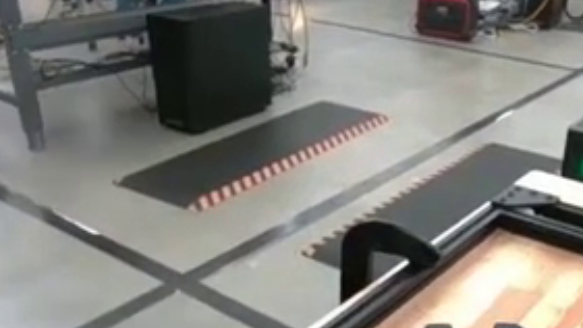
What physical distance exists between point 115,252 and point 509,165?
1738mm

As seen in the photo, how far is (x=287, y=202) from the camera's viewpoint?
2.79 m

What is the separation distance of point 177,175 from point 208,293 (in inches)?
38.75

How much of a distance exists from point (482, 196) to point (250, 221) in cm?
96.5

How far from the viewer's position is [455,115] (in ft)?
12.16

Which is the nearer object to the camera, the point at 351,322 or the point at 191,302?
the point at 351,322

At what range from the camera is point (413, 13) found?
600.1cm

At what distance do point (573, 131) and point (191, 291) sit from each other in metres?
1.32

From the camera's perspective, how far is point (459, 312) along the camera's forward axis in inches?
22.86

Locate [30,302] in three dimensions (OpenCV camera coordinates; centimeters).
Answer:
(-78.9, 43.1, 220.1)

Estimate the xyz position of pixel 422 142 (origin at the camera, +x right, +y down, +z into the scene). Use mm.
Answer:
(660, -110, 3358)

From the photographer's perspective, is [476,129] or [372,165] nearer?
[372,165]

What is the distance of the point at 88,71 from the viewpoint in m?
3.69

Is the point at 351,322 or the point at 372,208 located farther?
the point at 372,208

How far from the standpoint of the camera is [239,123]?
3.69 meters

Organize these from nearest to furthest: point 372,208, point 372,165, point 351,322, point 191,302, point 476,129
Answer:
1. point 351,322
2. point 191,302
3. point 372,208
4. point 372,165
5. point 476,129

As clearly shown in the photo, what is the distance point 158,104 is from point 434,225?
1.75 metres

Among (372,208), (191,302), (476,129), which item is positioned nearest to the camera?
(191,302)

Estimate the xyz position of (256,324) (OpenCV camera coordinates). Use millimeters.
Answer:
(-101, 478, 2008)

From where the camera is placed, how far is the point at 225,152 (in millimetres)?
3321

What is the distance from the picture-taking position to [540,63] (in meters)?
4.67

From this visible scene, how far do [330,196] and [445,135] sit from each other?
2.915 ft

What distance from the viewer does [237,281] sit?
88.35 inches
